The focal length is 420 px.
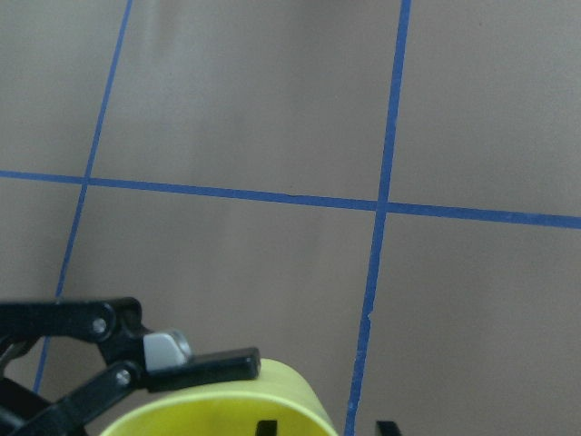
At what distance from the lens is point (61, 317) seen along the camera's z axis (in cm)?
14.4

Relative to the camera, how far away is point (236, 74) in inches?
19.70

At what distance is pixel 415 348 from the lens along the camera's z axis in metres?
0.367

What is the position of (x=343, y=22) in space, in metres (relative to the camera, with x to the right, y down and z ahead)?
(0.058, -0.213, 0.460)

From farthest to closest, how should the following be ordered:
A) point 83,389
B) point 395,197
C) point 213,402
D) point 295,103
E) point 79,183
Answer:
point 79,183 > point 295,103 > point 395,197 > point 213,402 > point 83,389

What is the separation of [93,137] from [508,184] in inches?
20.07

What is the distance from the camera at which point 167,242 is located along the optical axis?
49.0 cm

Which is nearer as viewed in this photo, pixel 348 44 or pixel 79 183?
pixel 348 44

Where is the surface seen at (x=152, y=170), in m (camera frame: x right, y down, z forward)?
(-0.171, -0.057, 0.520)

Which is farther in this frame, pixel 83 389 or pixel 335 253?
pixel 335 253

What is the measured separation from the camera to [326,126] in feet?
1.451

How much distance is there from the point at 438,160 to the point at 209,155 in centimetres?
25.6

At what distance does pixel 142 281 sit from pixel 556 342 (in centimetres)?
41.7

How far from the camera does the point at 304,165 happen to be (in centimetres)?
44.3

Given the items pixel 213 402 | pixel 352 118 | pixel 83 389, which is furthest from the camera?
pixel 352 118

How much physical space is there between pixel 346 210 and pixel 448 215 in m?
0.096

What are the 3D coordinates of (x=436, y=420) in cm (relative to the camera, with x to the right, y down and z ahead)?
(12.2, 17.0, 35.0)

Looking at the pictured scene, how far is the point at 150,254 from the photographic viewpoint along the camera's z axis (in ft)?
1.626

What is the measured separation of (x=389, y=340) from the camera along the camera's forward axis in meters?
0.377

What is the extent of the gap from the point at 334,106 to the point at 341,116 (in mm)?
15

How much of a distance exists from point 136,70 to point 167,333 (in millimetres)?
510

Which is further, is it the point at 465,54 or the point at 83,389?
the point at 465,54

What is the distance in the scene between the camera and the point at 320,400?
0.388 meters
